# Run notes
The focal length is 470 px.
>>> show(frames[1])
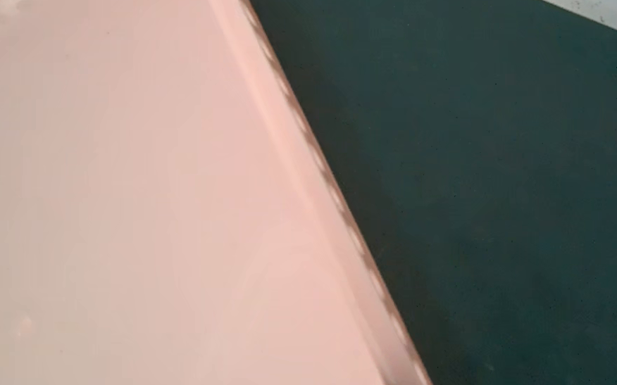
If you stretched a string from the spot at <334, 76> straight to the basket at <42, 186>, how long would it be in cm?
11.5
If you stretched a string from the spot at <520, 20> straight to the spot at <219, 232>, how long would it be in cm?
14.4
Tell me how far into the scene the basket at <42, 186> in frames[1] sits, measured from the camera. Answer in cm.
21.0
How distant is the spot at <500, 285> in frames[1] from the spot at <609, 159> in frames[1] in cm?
6.3
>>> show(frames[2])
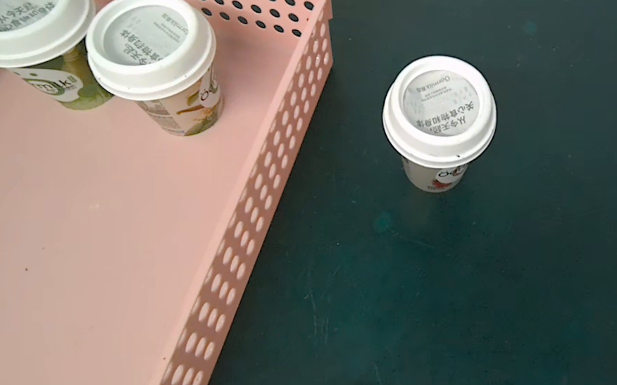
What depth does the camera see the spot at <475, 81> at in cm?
28.9
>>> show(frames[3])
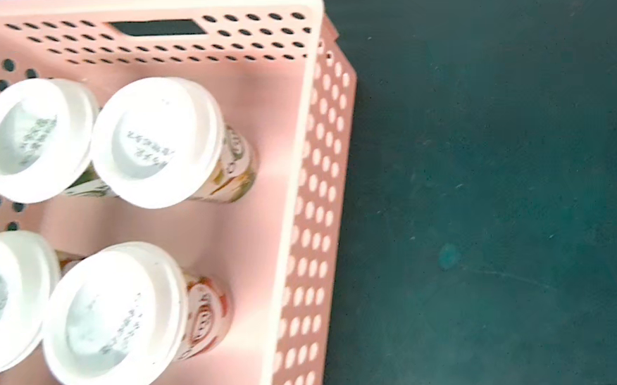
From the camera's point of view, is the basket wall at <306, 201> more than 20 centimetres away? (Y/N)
Y.
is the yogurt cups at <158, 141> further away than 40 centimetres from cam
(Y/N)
N.
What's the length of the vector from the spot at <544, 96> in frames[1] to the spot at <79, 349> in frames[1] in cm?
19.1
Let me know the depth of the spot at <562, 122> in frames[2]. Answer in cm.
35.6
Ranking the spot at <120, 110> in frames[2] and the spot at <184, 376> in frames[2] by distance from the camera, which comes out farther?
spot at <120, 110> in frames[2]
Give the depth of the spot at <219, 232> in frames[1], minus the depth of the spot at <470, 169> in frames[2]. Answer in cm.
-16.4
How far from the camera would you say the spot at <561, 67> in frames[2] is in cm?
37.8
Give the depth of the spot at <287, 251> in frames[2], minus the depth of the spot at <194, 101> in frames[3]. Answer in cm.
5.4
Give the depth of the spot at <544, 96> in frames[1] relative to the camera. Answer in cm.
17.3
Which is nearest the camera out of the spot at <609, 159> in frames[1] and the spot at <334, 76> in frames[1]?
spot at <609, 159> in frames[1]
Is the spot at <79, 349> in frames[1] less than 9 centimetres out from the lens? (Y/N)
N.
